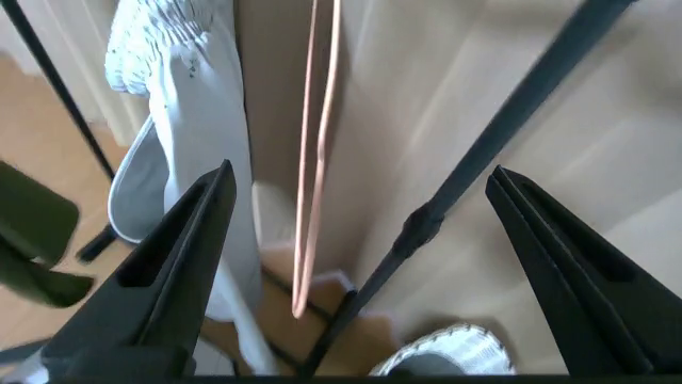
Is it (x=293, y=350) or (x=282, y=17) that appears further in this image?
(x=293, y=350)

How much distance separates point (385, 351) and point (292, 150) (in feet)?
2.242

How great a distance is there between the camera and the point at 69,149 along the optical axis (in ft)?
3.793

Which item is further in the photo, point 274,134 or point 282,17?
point 274,134

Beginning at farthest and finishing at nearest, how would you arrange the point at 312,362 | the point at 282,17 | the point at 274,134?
1. the point at 312,362
2. the point at 274,134
3. the point at 282,17

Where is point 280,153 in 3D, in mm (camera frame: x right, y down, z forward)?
(-131, -87, 772)

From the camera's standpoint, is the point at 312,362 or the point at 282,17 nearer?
the point at 282,17

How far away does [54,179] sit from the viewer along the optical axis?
1.110 metres

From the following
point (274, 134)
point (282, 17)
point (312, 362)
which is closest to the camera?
point (282, 17)

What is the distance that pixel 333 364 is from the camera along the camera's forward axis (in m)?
1.004

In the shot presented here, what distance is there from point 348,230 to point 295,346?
424 mm

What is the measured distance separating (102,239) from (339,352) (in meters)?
0.786

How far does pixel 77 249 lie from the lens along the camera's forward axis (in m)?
1.035

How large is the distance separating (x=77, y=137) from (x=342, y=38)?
1160 millimetres

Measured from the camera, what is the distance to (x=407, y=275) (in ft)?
2.927

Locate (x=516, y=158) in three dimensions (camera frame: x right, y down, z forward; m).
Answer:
(0.244, -0.047, 0.476)

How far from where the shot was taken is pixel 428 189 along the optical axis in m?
0.581

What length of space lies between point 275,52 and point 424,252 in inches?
20.47

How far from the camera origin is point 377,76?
485mm

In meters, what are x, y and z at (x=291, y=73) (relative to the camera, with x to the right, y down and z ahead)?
(-0.079, -0.195, 0.564)

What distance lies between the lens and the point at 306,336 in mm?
1022

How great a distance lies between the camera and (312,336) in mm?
1025

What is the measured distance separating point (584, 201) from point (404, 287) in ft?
1.786
